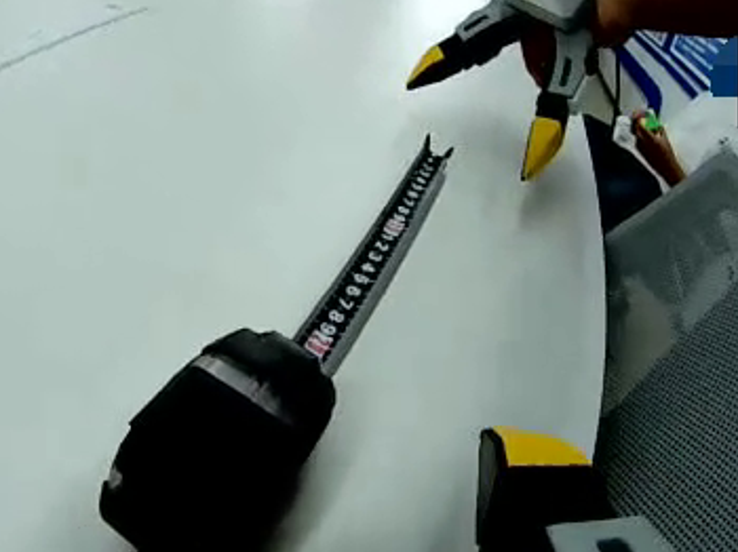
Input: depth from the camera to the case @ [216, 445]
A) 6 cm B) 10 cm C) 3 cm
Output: B
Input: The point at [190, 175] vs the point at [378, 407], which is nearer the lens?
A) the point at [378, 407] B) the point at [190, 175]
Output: A
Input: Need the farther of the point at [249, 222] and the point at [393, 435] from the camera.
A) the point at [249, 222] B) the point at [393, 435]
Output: A
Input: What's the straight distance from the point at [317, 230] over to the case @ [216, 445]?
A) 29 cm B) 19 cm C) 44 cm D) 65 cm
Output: B
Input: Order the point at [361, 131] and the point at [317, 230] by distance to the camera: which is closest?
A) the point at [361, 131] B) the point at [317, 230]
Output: B
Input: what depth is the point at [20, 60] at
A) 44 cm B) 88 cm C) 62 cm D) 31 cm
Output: D
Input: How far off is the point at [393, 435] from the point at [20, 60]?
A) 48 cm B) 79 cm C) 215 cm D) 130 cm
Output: A
